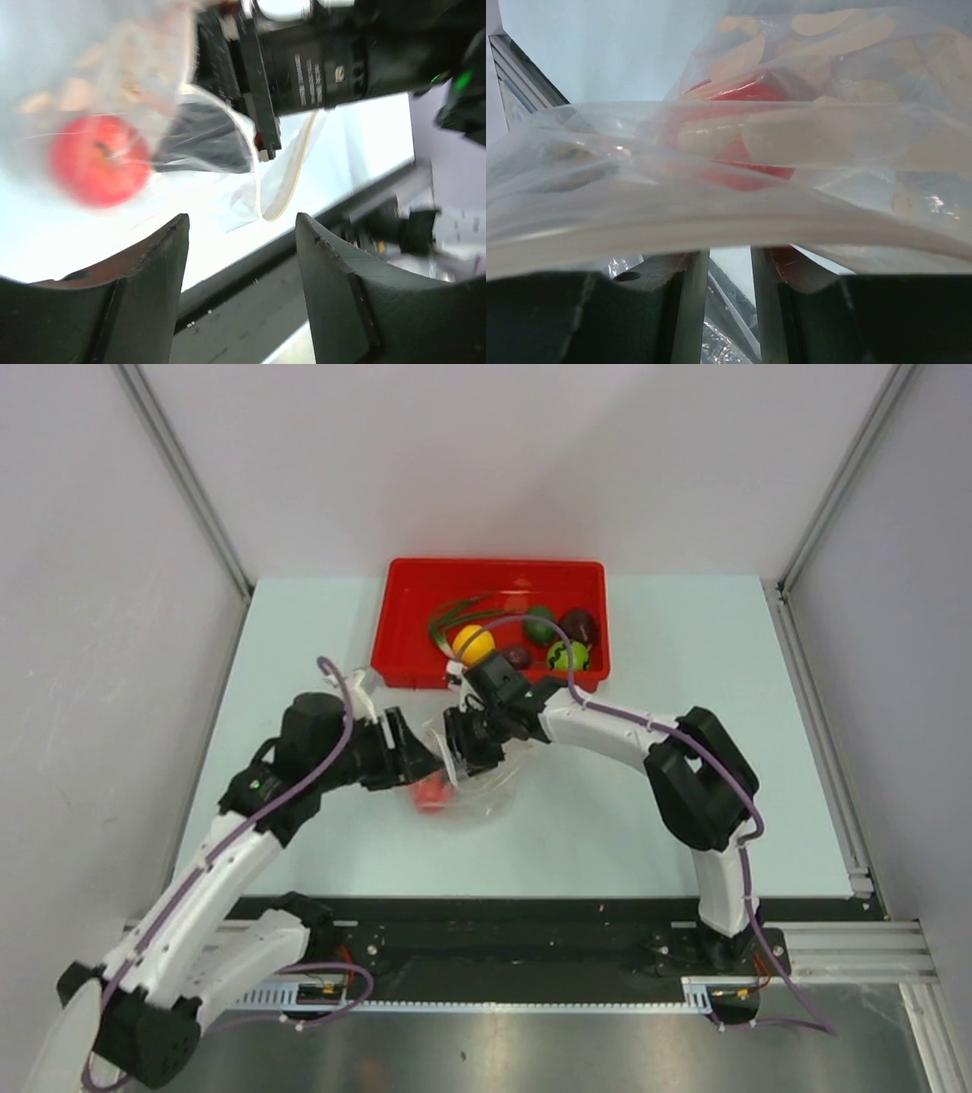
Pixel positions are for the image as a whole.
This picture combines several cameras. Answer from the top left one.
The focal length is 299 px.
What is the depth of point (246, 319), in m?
0.40
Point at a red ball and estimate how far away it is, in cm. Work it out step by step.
Position in the image: (98, 161)
Edges: (72, 122), (128, 199)
Size in the image = √((128 - 72)² + (199 - 122)²) = 95 px
True size ≈ 8.6 cm
Depth = focal length · true size / size in the image = 299 · 8.6 / 95 = 27.1 cm
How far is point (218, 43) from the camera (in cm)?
15.3
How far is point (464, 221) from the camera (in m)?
0.42
